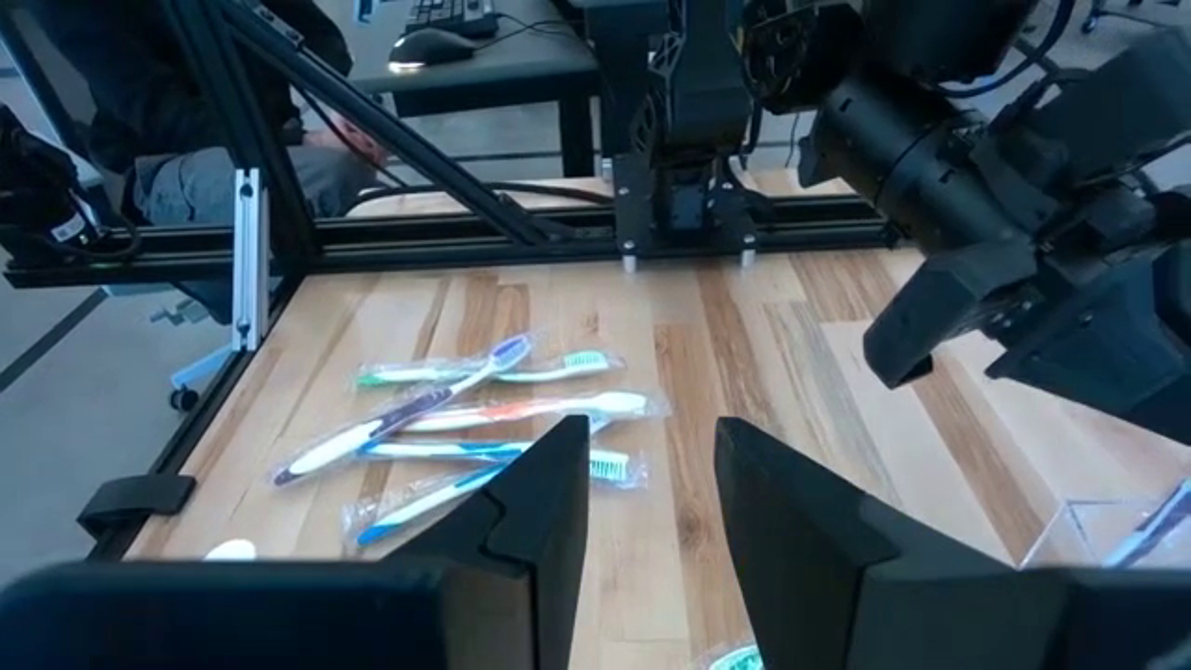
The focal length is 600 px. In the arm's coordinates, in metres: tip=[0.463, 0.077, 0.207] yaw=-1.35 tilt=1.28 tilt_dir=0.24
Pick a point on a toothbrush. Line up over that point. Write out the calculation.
Toothbrush: pixel (358, 438)
Where the gripper would land: below the picture
Error right in the picture: about -0.176 m
Error up in the picture: about 0.192 m
Picture right, in the arm's axes = (cos(yaw), sin(yaw)) = (cos(-1.35), sin(-1.35)) = (0.219, -0.976)
Picture up, in the arm's axes = (-sin(yaw), cos(yaw)) = (0.976, 0.219)
Move = error right * picture right + error up * picture up = -0.176 * (0.219, -0.976) + 0.192 * (0.976, 0.219) = (0.149, 0.214) m
New position = tip + move = (0.463, 0.077) + (0.149, 0.214) = (0.612, 0.291) m
Distance to move = sqrt(0.149^2 + 0.214^2) = 0.261 m
Lined up before moving (within 0.02 m)? 0.261 >= 0.02, so no
